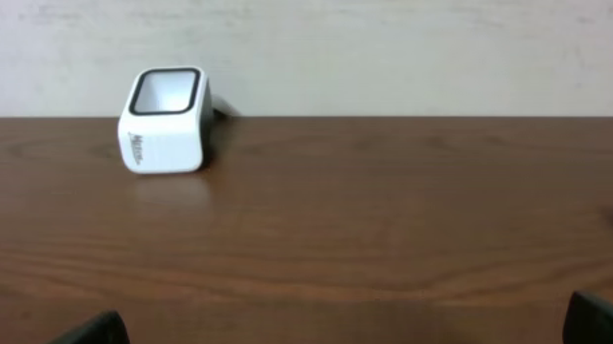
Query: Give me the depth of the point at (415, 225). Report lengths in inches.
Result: 15.4
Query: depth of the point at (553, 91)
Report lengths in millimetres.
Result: 560
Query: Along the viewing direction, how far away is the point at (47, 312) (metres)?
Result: 0.328
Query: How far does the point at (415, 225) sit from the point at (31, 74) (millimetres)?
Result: 568
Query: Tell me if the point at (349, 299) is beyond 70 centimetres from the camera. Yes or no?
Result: No
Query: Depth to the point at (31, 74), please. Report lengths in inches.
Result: 24.8
